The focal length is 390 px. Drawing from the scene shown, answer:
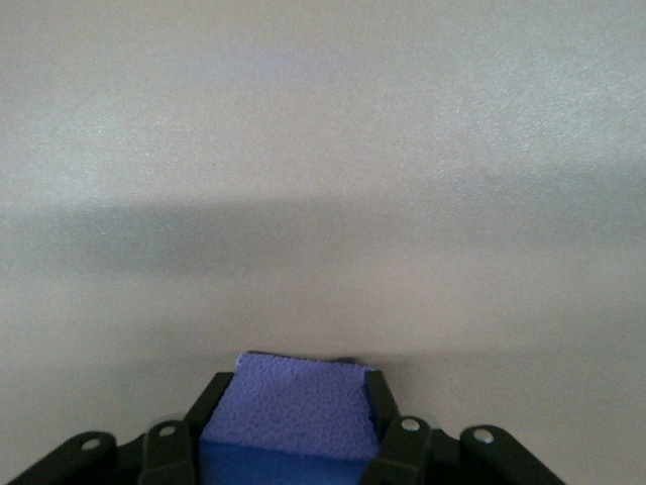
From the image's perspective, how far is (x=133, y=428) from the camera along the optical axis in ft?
0.60

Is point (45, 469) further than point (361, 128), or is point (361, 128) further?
point (361, 128)

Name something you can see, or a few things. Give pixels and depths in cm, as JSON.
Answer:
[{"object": "purple block", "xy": [288, 418], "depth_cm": 13.0}]

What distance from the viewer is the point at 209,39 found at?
15.3 cm

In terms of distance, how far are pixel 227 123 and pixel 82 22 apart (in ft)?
0.23

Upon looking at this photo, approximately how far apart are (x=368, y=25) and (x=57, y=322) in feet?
0.61

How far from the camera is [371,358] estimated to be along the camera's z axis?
169 millimetres

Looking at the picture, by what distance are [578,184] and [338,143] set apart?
0.10 m

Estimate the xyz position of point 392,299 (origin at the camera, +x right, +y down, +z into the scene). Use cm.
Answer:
(2.8, 2.3, 16.4)

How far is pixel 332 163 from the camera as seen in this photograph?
157mm

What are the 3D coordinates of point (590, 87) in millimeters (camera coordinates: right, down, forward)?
(99, -58, 144)

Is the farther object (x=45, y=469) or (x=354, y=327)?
(x=354, y=327)

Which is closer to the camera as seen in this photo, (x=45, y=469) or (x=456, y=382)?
(x=45, y=469)

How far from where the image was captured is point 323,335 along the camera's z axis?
6.64 inches

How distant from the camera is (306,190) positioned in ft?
0.52

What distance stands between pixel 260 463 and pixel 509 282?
115 mm

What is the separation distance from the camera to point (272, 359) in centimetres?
16.6

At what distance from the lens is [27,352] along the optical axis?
0.18m
